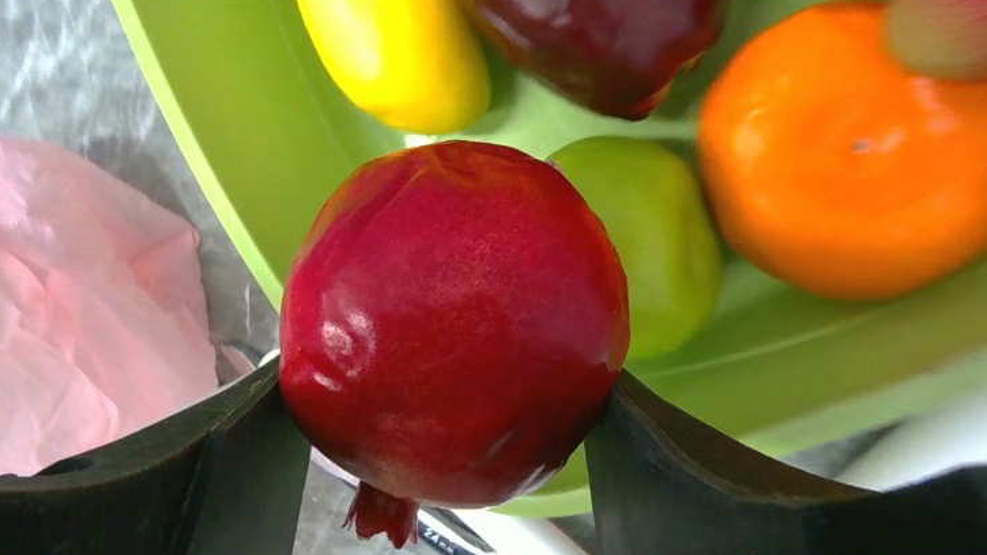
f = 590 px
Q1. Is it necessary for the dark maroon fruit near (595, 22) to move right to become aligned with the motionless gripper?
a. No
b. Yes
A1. a. No

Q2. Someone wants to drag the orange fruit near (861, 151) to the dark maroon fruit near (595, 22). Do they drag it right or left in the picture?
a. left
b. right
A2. a. left

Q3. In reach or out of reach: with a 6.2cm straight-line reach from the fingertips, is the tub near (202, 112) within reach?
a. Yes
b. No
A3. b. No

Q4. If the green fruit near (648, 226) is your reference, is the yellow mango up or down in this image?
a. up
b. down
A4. a. up

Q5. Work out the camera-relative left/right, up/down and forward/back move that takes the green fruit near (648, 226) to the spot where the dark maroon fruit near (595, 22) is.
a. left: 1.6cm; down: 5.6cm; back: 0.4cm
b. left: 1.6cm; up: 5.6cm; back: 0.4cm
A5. b. left: 1.6cm; up: 5.6cm; back: 0.4cm

